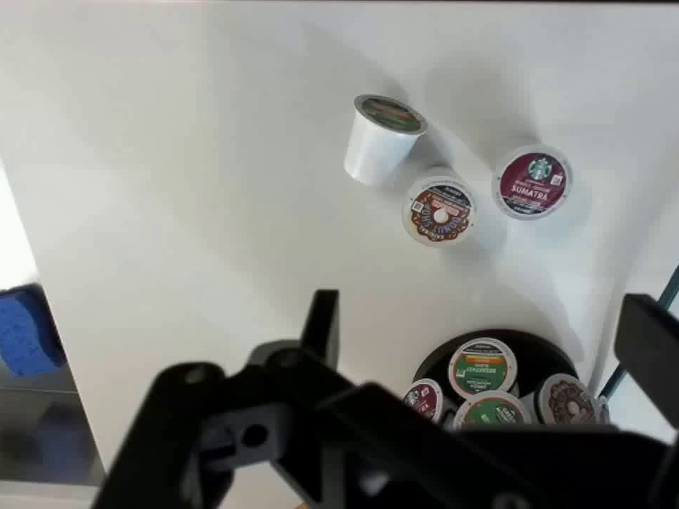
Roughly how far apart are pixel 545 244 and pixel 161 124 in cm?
29.4

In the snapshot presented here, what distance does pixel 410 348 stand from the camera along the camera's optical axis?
1.454 ft

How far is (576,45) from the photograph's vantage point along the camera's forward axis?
316mm

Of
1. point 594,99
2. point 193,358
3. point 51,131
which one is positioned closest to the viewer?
point 594,99

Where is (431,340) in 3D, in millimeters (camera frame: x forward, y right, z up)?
(437, 78, -73)

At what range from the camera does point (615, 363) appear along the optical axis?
422 millimetres

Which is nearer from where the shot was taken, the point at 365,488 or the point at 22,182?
the point at 365,488

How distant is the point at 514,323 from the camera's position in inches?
16.47

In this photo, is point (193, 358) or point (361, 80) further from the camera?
point (193, 358)

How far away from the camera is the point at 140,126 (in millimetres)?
384

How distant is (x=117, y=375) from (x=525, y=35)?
1.473 feet

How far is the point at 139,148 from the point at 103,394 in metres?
0.258

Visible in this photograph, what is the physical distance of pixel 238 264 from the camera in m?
0.427

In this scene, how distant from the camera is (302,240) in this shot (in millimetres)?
408

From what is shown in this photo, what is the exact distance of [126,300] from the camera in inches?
18.10

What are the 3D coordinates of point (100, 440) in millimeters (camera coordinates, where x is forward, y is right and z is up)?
(550, -242, -190)

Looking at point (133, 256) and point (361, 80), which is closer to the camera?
point (361, 80)

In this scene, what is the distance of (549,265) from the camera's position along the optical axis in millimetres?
390

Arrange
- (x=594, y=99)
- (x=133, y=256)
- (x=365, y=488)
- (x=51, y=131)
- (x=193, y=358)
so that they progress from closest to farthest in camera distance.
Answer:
(x=365, y=488) → (x=594, y=99) → (x=51, y=131) → (x=133, y=256) → (x=193, y=358)

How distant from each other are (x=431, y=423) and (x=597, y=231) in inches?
13.25

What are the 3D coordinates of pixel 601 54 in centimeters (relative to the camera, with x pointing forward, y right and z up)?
(31.6, 16.5, 12.7)

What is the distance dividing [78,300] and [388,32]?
342mm

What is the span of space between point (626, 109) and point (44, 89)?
39.8 centimetres
